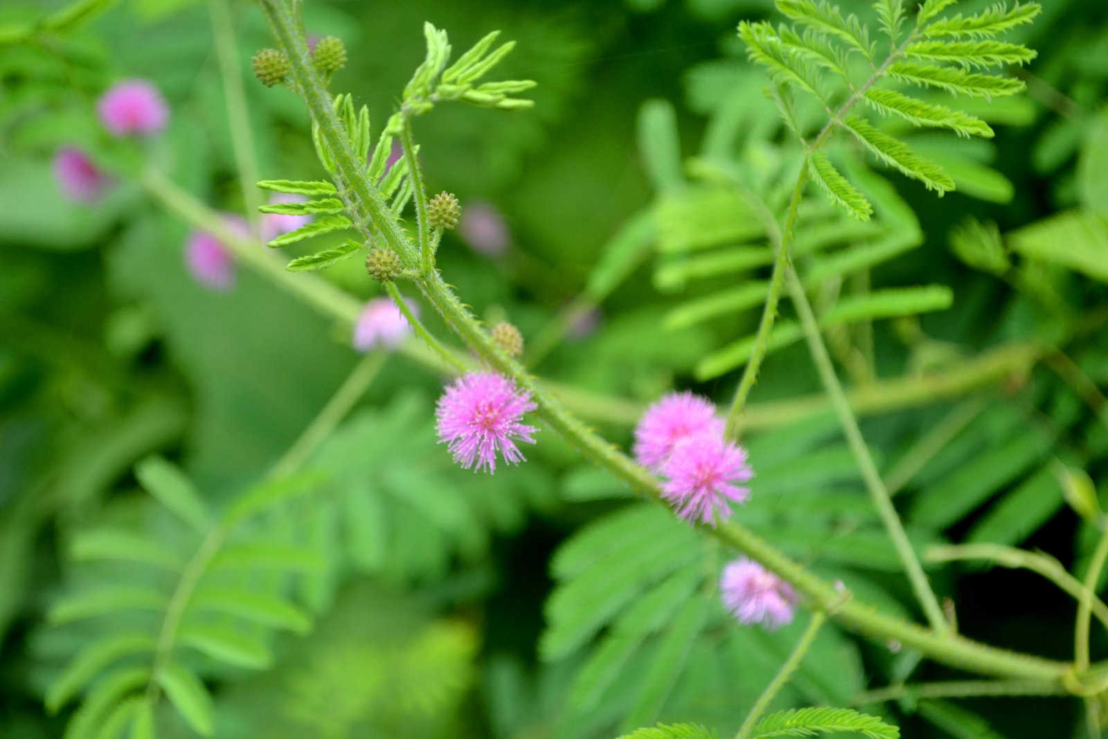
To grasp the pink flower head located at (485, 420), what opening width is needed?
1.5 centimetres

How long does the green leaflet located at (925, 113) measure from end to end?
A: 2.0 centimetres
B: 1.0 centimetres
A

